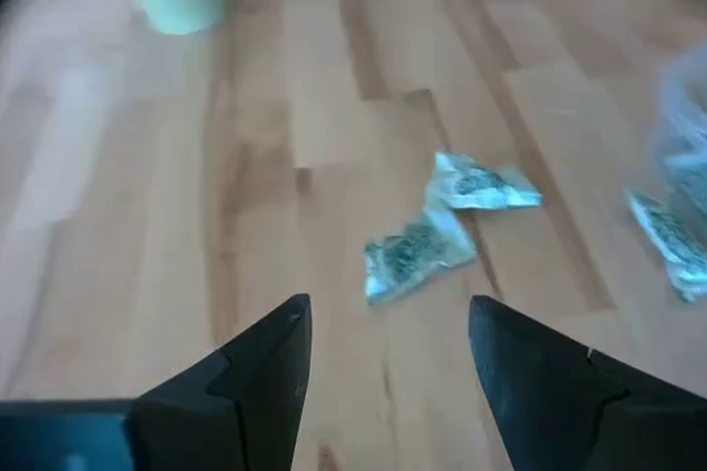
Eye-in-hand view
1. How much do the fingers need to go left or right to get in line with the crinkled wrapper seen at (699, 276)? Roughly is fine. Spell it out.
One hundred twenty-nine millimetres right
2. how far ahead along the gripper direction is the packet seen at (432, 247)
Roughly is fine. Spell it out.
Eighty-eight millimetres
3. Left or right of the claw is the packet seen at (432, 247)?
Right
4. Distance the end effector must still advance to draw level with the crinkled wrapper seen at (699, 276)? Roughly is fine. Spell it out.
Fifty-seven millimetres
